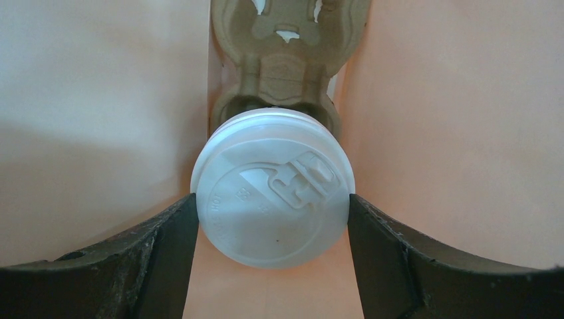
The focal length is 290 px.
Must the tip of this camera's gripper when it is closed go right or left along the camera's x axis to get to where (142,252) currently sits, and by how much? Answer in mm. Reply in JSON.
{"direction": "left", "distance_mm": 36}

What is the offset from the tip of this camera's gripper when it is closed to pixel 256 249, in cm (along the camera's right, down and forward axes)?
(-0.9, 2.5, 0.0)

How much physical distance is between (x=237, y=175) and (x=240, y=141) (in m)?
0.02

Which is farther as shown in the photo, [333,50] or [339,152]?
[333,50]

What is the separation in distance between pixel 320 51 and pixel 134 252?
137 millimetres

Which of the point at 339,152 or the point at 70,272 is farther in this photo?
the point at 339,152

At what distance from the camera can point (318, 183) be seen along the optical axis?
13.9 centimetres

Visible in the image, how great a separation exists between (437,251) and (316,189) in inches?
2.66

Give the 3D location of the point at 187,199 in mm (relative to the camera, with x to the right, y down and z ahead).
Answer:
(-43, 17, 130)

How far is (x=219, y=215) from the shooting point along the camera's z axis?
14.3cm

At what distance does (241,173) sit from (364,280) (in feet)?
0.23

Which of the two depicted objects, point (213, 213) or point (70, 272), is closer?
point (70, 272)

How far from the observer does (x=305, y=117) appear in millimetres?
139

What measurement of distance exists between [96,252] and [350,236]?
10.6 cm

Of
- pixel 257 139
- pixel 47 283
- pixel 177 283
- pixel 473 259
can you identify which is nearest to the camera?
pixel 47 283

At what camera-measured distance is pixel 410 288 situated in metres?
0.08

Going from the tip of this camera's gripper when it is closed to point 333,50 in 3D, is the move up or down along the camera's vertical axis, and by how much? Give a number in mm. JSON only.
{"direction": "up", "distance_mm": 83}

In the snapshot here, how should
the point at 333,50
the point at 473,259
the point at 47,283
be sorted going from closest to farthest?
the point at 47,283
the point at 473,259
the point at 333,50

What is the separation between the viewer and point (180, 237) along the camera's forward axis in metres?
0.11

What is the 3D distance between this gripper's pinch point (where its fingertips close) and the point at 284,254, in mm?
29

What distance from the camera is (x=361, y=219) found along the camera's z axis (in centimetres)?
12.3

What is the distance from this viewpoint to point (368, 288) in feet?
0.37

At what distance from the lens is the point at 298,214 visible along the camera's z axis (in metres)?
0.14

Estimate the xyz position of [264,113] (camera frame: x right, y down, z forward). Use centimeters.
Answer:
(-0.9, -2.3, 13.7)

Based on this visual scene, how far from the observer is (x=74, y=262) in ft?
0.21

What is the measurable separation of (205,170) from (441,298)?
0.347 ft

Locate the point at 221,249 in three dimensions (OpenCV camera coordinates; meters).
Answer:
(-0.032, 0.046, 0.149)
